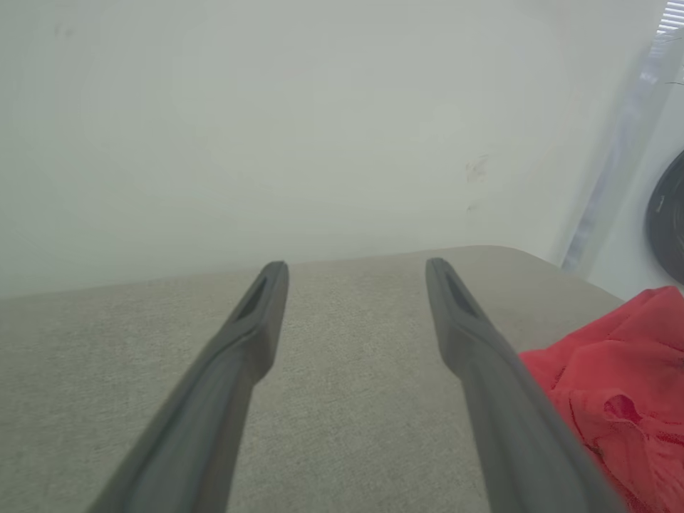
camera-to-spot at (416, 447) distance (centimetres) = 23.6
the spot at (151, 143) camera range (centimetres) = 49.1
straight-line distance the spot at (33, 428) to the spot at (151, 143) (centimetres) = 38.0
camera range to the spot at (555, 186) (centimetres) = 90.8
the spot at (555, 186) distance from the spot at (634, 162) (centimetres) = 19.5
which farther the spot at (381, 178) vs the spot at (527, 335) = spot at (381, 178)
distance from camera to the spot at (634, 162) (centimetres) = 81.5
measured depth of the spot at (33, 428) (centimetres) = 22.3
